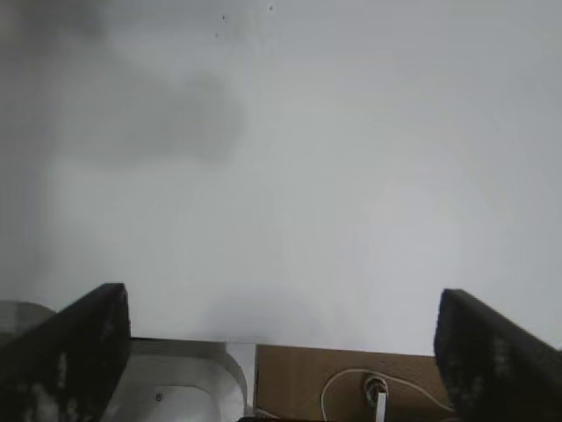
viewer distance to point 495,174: 32.9 cm
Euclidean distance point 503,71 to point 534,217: 10.7 cm
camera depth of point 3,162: 33.1 cm
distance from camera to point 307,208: 33.2 cm
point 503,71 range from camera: 32.3 cm
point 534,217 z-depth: 33.1 cm
